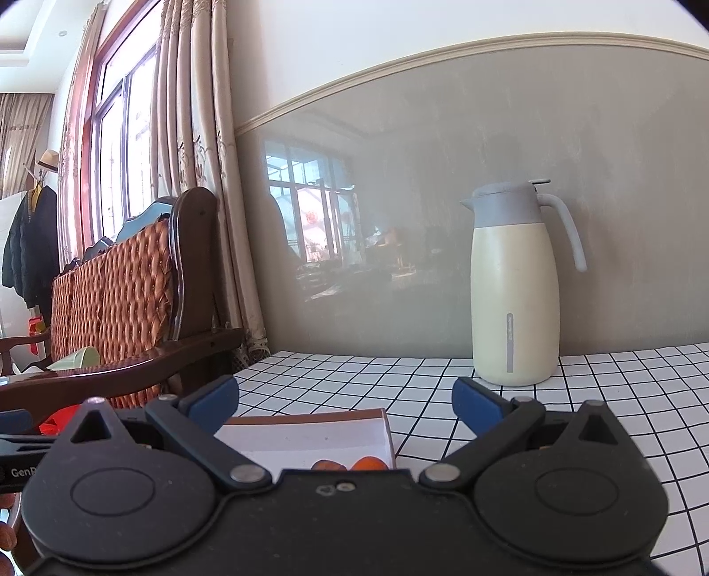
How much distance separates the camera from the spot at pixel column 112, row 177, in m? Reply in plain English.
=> Relative to the camera, the spot at pixel column 112, row 177 sits at a depth of 1.523 m.
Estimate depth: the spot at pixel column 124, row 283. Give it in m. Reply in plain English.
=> From where the picture was taken, the spot at pixel column 124, row 283 is about 0.746 m away.
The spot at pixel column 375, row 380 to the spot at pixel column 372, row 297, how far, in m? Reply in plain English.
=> A straight line from the spot at pixel column 375, row 380 to the spot at pixel column 372, row 297 would be 0.181 m long.
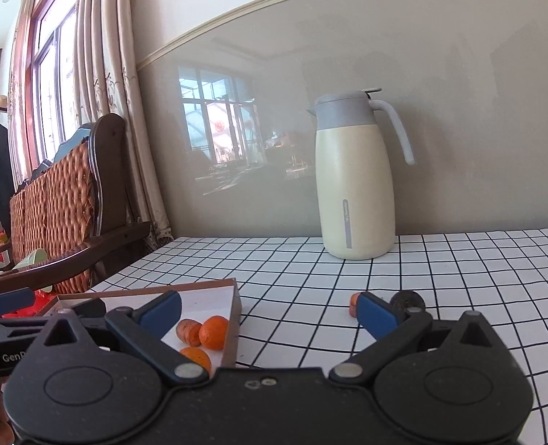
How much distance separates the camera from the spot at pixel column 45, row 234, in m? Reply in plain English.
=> Relative to the camera, the spot at pixel column 45, row 234 sits at a depth of 0.805 m.
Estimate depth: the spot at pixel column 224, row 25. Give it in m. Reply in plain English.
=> From where the picture was taken, the spot at pixel column 224, row 25 is about 0.524 m away.
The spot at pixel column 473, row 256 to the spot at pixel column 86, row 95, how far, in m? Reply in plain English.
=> A straight line from the spot at pixel column 473, row 256 to the spot at pixel column 86, row 95 would be 1.113 m long.
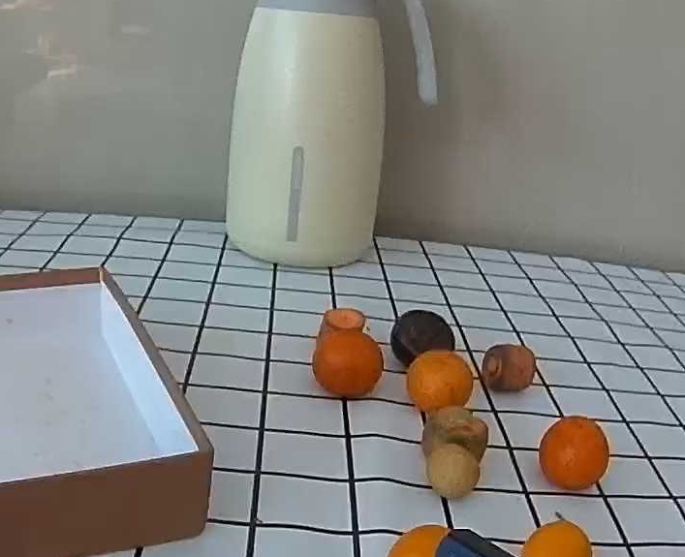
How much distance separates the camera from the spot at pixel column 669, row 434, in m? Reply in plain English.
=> Relative to the camera, the spot at pixel column 669, row 434 sits at a depth of 0.430 m.
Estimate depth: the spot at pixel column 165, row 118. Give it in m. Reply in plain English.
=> From where the picture was taken, the spot at pixel column 165, row 118 is about 0.698 m away.
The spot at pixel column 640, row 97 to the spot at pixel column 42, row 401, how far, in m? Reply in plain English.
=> A straight line from the spot at pixel column 640, row 97 to the spot at pixel column 42, row 401 would be 0.653 m long.
